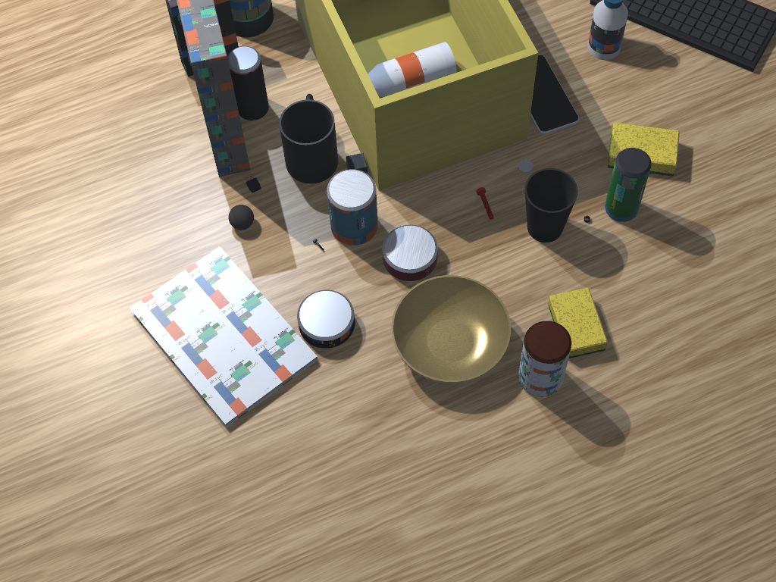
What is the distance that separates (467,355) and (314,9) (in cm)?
60.3

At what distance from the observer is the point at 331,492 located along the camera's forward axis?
1.82 m

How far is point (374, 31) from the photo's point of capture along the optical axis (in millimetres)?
2205

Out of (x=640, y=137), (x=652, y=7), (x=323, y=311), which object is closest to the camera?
(x=323, y=311)

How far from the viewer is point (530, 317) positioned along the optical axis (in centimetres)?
194.4

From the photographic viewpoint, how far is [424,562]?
5.803 feet

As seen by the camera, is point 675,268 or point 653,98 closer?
point 675,268

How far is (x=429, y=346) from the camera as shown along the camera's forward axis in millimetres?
1919

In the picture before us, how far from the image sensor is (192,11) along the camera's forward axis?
186.1 cm

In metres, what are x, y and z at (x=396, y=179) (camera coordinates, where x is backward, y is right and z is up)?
(-2.048, 0.014, 0.177)

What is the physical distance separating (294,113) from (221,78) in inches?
7.45

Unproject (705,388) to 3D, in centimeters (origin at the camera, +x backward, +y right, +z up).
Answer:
(-188.3, 46.4, -14.2)

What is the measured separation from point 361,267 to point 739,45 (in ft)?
2.46

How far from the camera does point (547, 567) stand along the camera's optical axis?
1762 mm

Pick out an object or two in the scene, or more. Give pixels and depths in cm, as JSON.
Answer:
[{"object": "bottle", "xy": [413, 70], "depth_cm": 209.8}]

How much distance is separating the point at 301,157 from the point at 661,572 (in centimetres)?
81.7

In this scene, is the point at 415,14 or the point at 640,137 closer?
the point at 640,137

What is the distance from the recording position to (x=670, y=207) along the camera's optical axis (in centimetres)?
203.0
